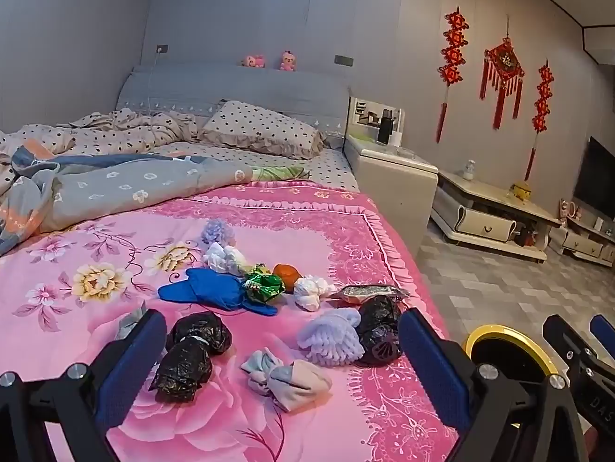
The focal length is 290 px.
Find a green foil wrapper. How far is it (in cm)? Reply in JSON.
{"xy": [265, 287], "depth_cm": 39.6}
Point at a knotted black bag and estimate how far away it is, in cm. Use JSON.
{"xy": [189, 357], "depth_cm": 25.3}
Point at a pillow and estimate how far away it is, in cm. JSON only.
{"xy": [259, 135], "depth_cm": 173.5}
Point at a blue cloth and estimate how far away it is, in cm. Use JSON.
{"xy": [212, 292], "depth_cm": 39.4}
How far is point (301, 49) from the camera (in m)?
2.148
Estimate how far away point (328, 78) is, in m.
2.109
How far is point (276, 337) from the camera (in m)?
0.351
